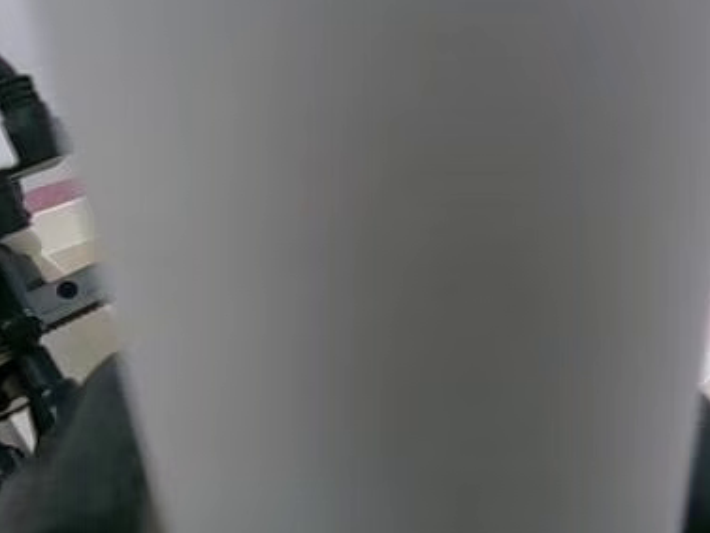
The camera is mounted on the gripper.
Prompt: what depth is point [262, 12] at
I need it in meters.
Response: 0.050 m

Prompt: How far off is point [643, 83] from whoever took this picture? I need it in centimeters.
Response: 5.4 cm

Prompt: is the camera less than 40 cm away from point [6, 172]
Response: yes

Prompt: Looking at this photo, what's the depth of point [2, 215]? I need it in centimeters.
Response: 17.6 cm

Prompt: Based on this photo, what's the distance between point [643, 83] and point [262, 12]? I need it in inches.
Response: 1.0 in

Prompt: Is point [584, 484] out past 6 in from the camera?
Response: no

